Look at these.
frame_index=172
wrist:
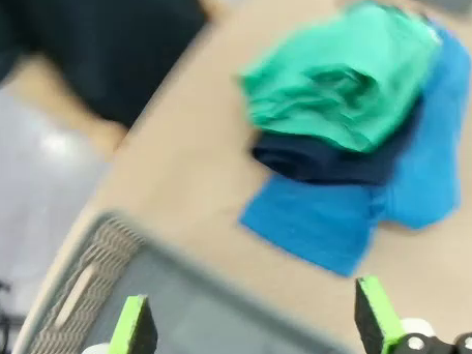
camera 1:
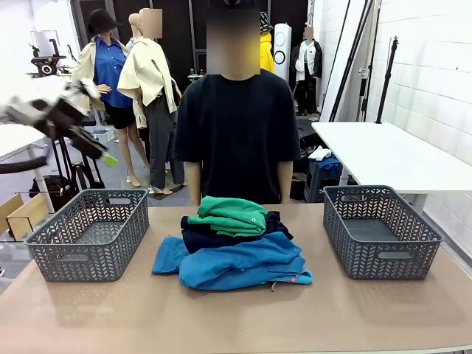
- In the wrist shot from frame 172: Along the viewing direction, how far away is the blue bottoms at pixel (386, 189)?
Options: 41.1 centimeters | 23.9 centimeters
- 41.1 centimeters
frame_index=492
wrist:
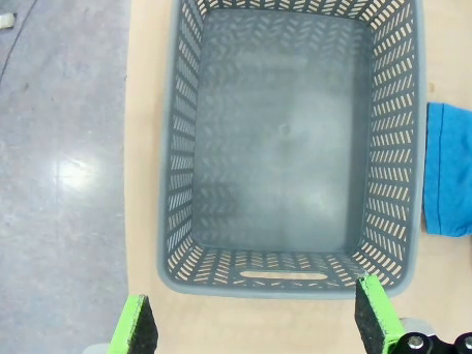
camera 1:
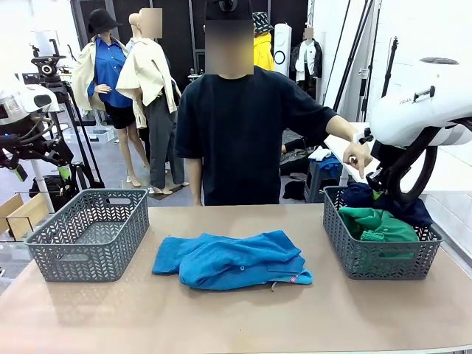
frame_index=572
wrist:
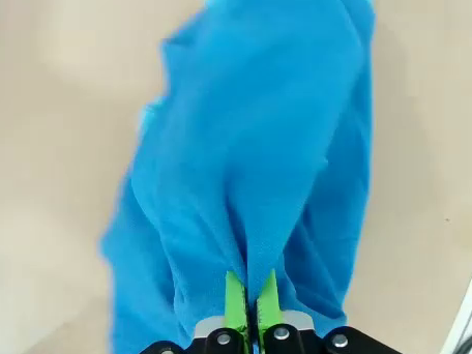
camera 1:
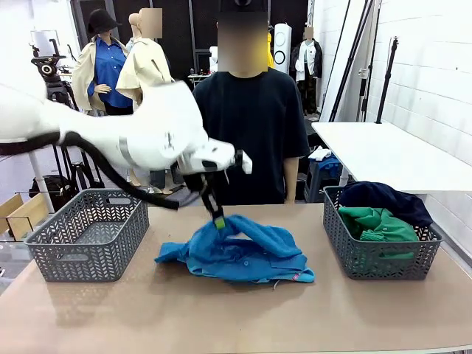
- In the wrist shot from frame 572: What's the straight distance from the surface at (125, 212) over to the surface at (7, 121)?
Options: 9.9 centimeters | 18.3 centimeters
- 18.3 centimeters
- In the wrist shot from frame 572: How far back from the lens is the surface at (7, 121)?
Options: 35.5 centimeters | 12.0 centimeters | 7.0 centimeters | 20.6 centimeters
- 35.5 centimeters
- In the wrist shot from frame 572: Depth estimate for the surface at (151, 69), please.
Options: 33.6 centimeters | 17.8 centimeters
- 33.6 centimeters
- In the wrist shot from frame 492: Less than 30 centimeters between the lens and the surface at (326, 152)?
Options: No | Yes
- No
